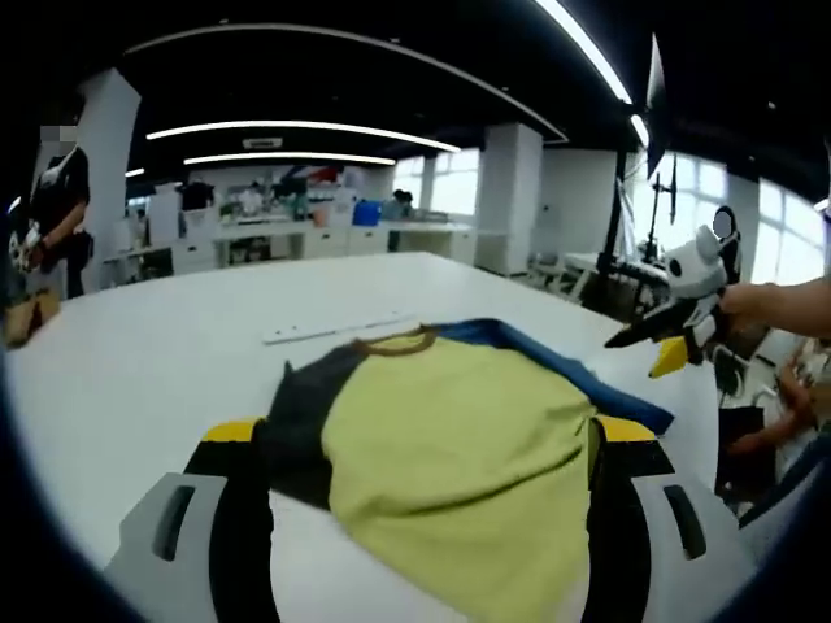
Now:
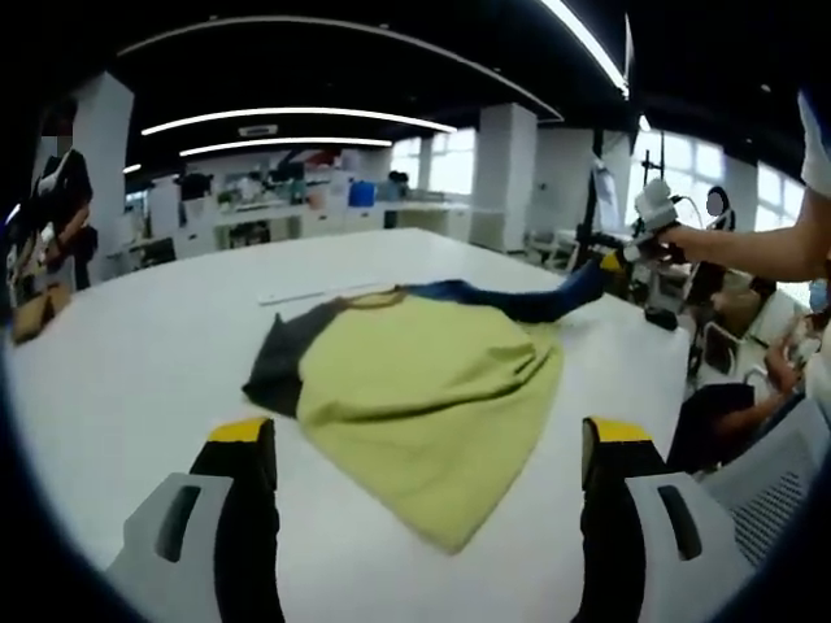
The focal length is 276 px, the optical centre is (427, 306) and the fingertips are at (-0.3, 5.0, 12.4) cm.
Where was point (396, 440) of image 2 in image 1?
[458, 533]
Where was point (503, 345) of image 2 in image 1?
[560, 405]
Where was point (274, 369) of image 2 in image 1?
[292, 442]
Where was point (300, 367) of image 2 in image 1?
[324, 439]
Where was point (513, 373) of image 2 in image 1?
[573, 435]
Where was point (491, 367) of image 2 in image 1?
[550, 432]
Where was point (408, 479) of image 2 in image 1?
[479, 579]
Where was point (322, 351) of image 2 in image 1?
[348, 414]
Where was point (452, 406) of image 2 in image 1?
[516, 485]
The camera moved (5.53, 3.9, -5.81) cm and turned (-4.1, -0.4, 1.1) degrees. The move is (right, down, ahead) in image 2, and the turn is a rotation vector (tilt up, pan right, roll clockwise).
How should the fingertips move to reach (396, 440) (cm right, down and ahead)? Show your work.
Match in image 1: (458, 533)
Lens distortion: too large to triangulate
Depth ≈ 22.0 cm
Right of the camera ≈ -2.7 cm
Down from the camera ≈ 11.7 cm
Offset = (right, down, depth) − fingertips = (-2.7, 11.7, 22.0) − (-0.3, 5.0, 12.4) = (-2.4, 6.7, 9.6) cm
Would the fingertips close on that exact spot? no
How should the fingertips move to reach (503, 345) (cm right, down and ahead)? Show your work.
Match in image 1: (560, 405)
Lens distortion: too large to triangulate
Depth ≈ 33.9 cm
Right of the camera ≈ 9.6 cm
Down from the camera ≈ 5.0 cm
Offset = (right, down, depth) − fingertips = (9.6, 5.0, 33.9) − (-0.3, 5.0, 12.4) = (9.9, 0.0, 21.5) cm
Would the fingertips close on that exact spot? no
